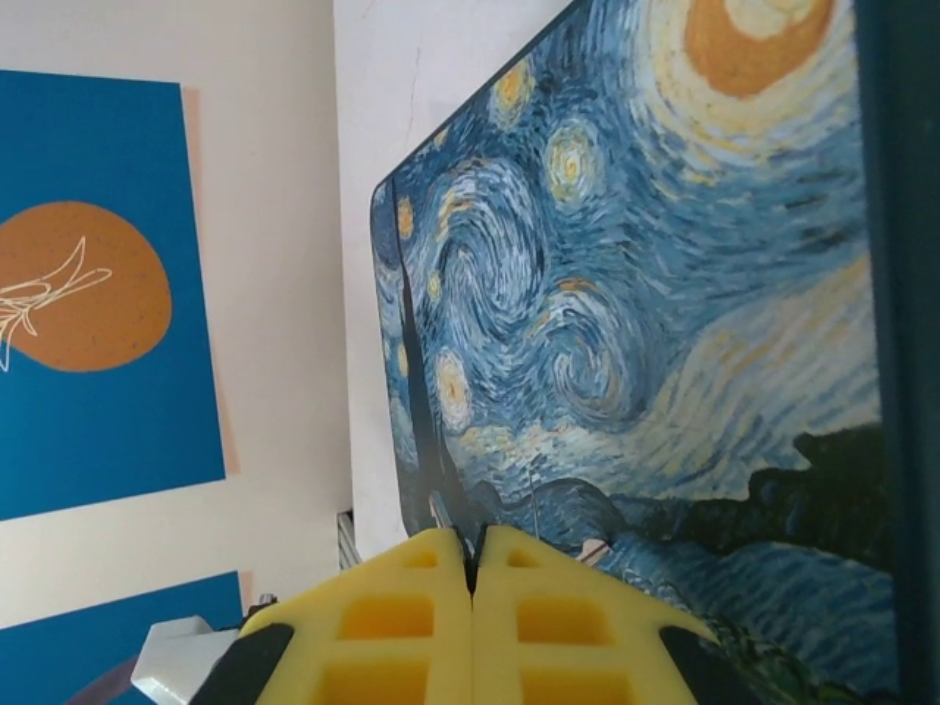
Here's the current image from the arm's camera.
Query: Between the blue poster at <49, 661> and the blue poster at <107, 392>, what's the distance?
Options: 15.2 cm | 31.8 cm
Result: 31.8 cm
